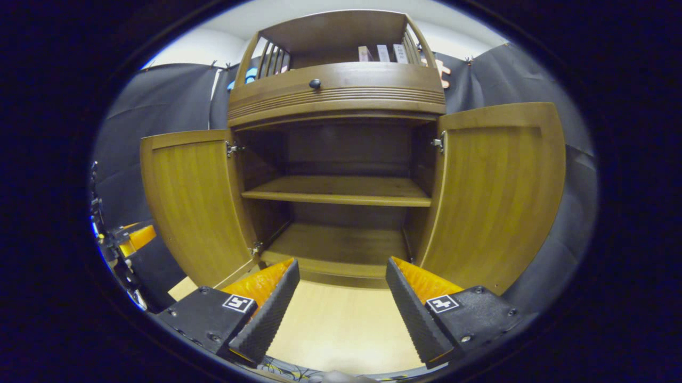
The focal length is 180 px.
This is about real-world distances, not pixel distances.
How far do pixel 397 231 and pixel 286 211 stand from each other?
0.572 metres

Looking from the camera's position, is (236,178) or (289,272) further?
(236,178)

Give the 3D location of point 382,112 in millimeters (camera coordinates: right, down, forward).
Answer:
(87, -206, 324)

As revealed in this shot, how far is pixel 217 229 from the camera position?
0.392 meters

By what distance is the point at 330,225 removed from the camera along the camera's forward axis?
87.2 centimetres

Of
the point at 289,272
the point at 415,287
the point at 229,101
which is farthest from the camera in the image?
the point at 229,101

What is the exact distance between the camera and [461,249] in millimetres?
237

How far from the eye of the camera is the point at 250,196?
1.534 feet

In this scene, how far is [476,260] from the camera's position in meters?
0.186

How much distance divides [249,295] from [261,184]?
592 millimetres

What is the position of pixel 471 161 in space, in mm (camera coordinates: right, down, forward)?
(204, -62, 207)

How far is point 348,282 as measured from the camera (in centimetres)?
57.3

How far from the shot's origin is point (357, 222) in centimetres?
84.1

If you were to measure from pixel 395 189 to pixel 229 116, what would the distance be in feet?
1.843

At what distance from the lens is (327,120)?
0.400 m

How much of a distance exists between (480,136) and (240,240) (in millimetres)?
685

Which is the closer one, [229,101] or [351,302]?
[229,101]

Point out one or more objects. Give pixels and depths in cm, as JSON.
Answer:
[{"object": "bare shelf", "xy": [341, 192], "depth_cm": 48.0}, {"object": "shoe cabinet", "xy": [341, 96], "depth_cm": 32.2}]
